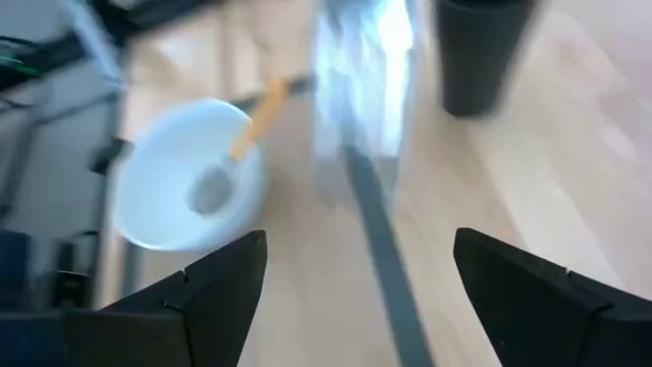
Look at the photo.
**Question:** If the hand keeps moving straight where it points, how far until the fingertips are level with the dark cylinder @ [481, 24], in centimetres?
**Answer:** about 14.3 centimetres

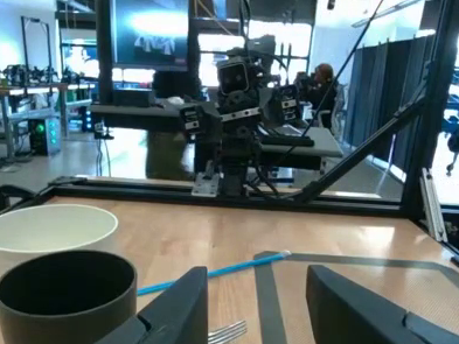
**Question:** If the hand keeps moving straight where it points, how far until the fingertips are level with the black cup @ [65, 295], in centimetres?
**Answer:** about 11.9 centimetres

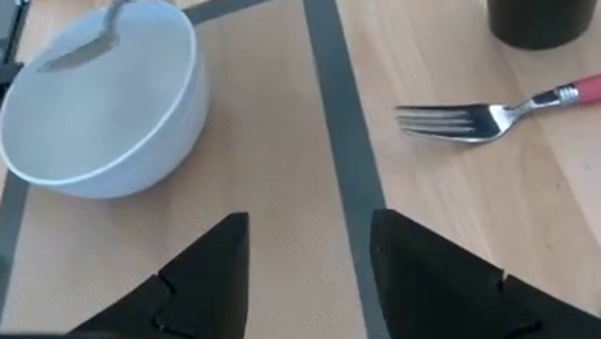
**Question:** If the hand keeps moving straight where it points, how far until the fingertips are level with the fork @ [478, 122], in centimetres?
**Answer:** about 18.5 centimetres

